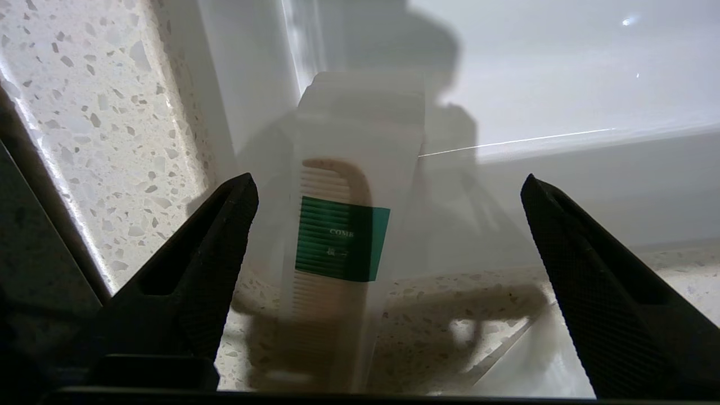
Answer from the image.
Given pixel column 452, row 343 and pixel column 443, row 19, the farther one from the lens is pixel column 443, row 19.
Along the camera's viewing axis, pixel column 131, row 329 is 0.068 m out.
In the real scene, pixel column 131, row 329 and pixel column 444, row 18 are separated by 0.220 m, point to point.
